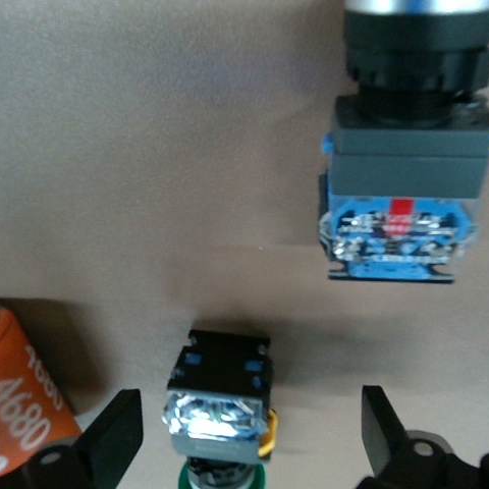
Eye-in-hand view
distance from fingertips to the orange cylinder: 0.090 meters.
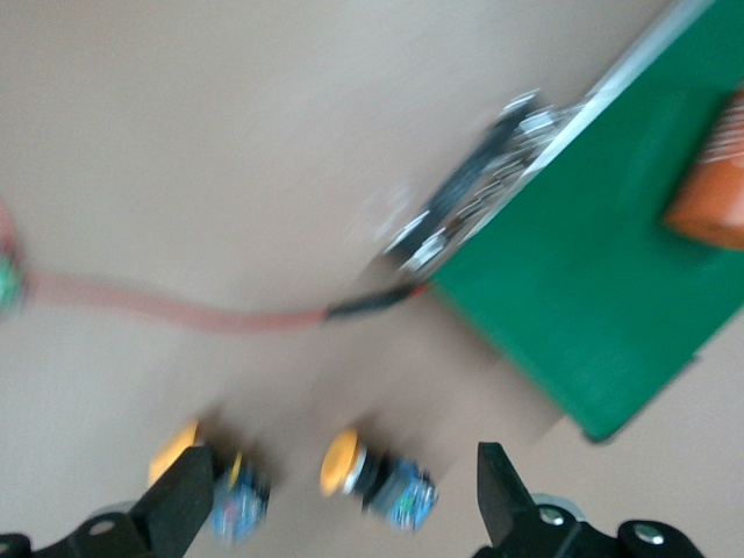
distance from fingertips to the orange cylinder: 0.217 meters.
